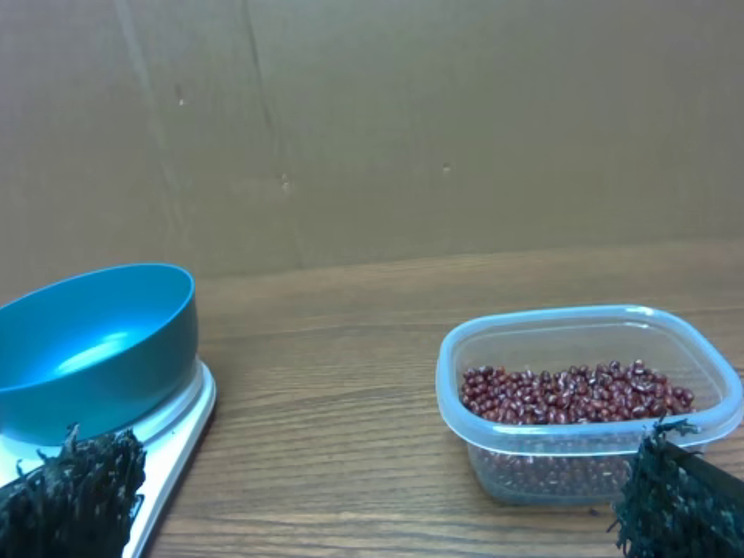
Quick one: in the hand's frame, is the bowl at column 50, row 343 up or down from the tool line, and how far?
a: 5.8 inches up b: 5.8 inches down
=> b
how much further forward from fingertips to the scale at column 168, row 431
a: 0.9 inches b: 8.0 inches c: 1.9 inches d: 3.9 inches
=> b
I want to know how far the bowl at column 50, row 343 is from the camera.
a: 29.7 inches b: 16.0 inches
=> b
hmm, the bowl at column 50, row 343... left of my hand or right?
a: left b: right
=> a
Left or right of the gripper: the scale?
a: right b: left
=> b
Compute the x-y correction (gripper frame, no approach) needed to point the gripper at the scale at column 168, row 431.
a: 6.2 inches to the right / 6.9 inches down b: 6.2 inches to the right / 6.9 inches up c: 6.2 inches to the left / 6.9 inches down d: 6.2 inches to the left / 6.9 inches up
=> c
